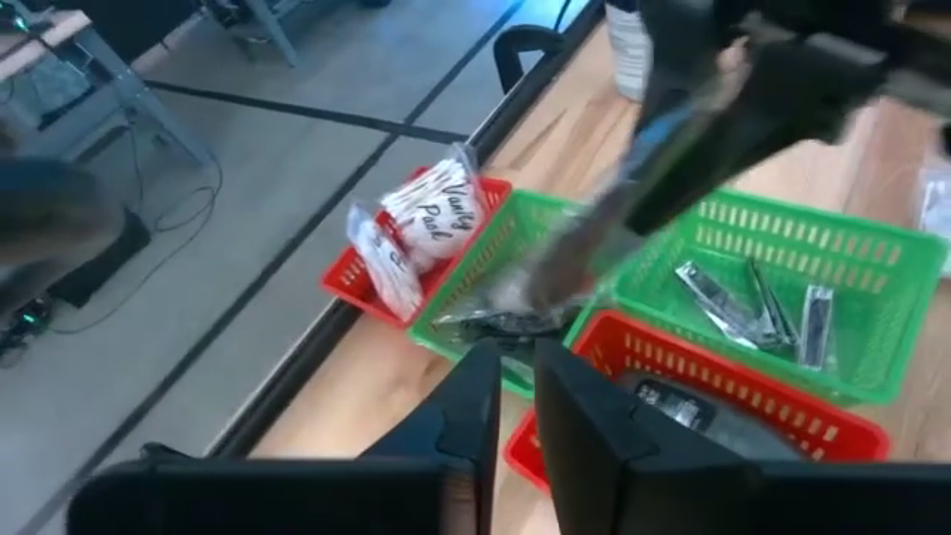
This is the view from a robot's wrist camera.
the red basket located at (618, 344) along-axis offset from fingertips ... 7.0 in
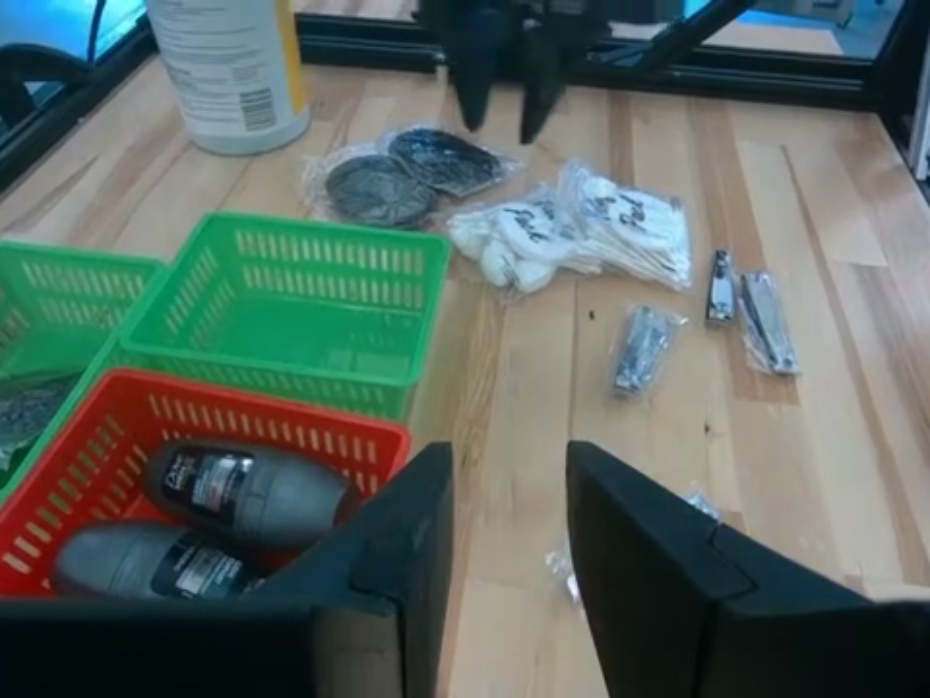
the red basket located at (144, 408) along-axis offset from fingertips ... 7.2 in
